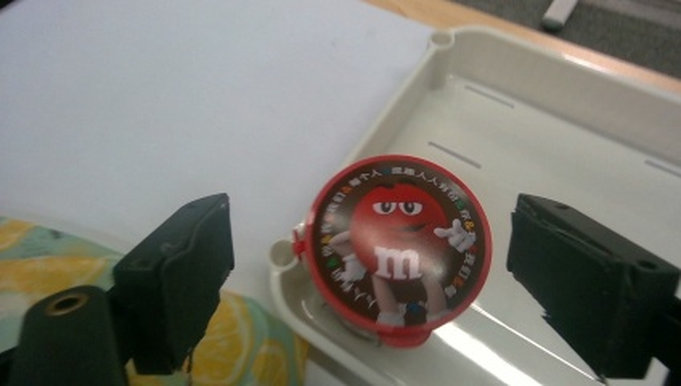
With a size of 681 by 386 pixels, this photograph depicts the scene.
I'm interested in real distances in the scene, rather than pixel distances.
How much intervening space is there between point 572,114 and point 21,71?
0.41 meters

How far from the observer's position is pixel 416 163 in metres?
0.15

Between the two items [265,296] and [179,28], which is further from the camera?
[179,28]

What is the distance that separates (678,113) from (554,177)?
69mm

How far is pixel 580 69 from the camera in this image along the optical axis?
20.0cm

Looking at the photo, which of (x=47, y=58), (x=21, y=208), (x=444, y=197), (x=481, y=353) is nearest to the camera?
(x=444, y=197)

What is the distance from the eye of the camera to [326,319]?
0.17 m

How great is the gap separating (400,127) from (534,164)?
3.32 inches

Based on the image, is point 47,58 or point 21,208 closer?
point 21,208

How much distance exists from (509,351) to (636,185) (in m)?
0.13

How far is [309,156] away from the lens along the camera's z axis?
0.23 metres

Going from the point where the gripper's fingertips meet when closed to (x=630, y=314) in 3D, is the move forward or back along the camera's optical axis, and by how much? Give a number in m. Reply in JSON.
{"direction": "back", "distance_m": 0.052}

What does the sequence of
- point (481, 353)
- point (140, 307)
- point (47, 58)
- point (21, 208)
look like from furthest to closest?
1. point (47, 58)
2. point (21, 208)
3. point (481, 353)
4. point (140, 307)

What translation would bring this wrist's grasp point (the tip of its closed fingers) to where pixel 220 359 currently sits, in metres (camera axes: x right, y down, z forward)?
(-0.054, 0.056, 0.018)

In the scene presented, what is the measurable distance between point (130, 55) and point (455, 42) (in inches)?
9.83

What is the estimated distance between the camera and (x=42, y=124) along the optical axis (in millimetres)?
253

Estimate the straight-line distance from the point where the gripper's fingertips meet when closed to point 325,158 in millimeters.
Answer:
120

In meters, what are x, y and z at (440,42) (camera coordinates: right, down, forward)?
(0.064, -0.095, 0.221)

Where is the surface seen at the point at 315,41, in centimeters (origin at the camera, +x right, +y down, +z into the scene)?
(-1.9, -11.9, 27.5)

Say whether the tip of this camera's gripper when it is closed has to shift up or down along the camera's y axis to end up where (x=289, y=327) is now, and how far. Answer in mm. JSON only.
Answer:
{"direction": "down", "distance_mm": 50}

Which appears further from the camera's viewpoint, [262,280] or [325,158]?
[325,158]

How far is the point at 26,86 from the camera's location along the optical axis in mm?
272

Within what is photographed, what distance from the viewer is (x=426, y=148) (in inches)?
8.71

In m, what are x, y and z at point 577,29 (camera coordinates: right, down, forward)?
(0.747, -0.512, 1.089)

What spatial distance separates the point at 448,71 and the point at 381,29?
0.237 ft

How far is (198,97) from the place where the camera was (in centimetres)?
25.6

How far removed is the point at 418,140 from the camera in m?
0.22
